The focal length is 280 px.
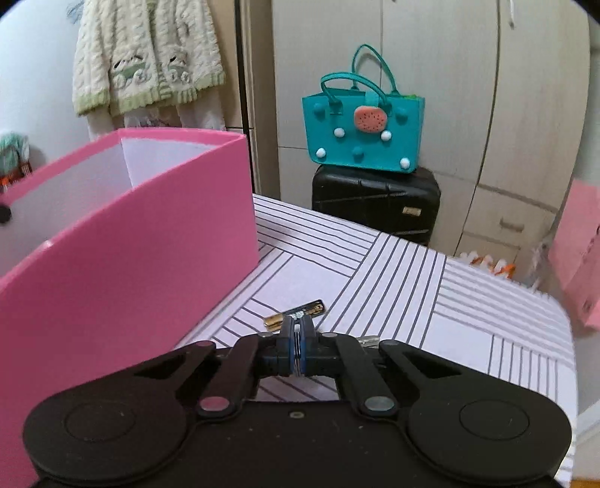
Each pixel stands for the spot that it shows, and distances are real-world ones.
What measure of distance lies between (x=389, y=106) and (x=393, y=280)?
551mm

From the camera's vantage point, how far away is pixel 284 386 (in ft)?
0.513

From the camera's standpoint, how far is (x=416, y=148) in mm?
627

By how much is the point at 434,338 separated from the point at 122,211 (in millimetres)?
208

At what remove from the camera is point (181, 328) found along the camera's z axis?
0.176m

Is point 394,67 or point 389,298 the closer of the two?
point 389,298

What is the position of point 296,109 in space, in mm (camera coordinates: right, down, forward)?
(3, -509, 845)

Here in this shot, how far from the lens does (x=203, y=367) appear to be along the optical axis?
7.6 centimetres

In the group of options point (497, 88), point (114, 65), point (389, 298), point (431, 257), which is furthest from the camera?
point (114, 65)

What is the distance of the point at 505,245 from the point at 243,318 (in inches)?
39.95

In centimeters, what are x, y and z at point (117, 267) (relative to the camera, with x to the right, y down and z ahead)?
(-8.7, 0.3, 11.7)

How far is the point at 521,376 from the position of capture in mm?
143

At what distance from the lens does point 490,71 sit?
0.511m

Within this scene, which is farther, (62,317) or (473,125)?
(473,125)

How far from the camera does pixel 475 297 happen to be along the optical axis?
0.205 metres

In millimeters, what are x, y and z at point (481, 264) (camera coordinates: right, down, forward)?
(680, 12, 861)

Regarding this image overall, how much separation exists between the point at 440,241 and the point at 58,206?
1.063 m

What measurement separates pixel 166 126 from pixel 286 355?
4.694 ft

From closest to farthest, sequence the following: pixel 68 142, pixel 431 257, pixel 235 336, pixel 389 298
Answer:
1. pixel 235 336
2. pixel 389 298
3. pixel 431 257
4. pixel 68 142

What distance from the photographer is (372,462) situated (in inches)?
1.57

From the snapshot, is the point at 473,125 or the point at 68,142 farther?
the point at 68,142

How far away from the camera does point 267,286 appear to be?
0.221 m

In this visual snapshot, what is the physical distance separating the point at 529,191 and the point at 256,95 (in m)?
1.086
